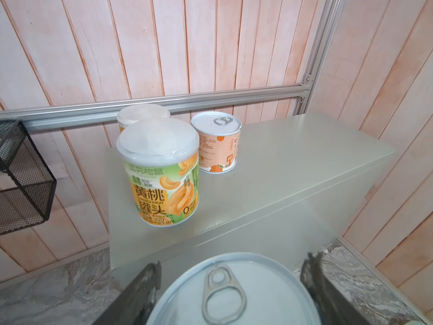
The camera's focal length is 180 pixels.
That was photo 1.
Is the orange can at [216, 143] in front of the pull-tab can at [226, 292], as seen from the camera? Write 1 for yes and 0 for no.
0
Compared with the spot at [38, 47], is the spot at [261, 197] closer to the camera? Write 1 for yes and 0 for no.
1
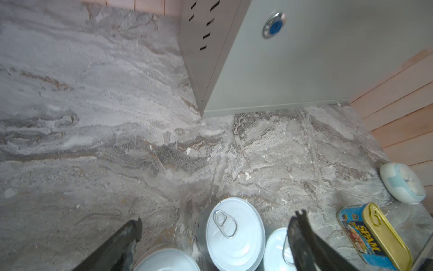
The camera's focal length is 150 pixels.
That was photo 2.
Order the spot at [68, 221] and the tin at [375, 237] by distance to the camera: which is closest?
The spot at [68, 221].
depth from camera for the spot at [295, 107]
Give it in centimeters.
~42.2 cm.
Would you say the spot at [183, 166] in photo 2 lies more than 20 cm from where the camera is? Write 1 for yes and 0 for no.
1
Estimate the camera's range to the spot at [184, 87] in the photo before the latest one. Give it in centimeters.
~47.9 cm.
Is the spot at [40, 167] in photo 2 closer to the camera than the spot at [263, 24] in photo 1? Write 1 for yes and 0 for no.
1
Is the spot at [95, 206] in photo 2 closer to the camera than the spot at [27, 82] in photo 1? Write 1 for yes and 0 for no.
1
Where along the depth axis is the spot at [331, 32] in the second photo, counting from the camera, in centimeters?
~22.2 cm.
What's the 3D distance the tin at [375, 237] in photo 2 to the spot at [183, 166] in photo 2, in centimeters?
~34.9 cm.
